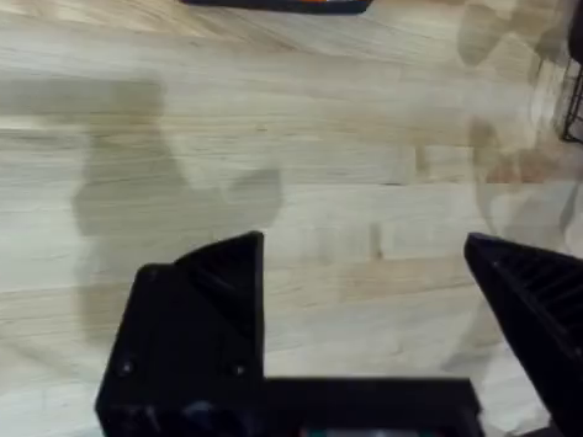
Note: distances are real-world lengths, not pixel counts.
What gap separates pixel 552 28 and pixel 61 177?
25.22 inches

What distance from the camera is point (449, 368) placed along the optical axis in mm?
608

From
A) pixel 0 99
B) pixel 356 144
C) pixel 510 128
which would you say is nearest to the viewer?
pixel 0 99

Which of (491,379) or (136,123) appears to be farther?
(491,379)

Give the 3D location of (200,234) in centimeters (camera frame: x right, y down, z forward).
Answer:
(-9.0, 1.6, 43.7)

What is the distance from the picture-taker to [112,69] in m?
0.387

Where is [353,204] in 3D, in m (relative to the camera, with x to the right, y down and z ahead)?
(0.069, -0.015, 0.513)

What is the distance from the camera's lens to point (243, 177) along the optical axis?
451 mm

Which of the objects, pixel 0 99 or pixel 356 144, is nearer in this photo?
pixel 0 99

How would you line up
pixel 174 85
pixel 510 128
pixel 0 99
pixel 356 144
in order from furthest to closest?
1. pixel 510 128
2. pixel 356 144
3. pixel 174 85
4. pixel 0 99

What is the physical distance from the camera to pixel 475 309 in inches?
24.27

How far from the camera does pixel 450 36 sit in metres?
0.551

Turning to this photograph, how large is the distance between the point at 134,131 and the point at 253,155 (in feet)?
0.385

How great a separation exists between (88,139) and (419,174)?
14.65 inches

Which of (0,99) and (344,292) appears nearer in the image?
(0,99)

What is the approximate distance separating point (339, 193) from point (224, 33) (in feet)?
0.671

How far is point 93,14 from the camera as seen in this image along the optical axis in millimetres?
376

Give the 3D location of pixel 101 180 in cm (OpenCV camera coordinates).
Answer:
(-17.0, -3.4, 39.2)

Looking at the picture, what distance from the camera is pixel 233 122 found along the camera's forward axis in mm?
441

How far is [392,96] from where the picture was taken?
52.3cm

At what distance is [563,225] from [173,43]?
599mm

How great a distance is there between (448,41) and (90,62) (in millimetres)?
405

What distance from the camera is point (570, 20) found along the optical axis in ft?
2.094
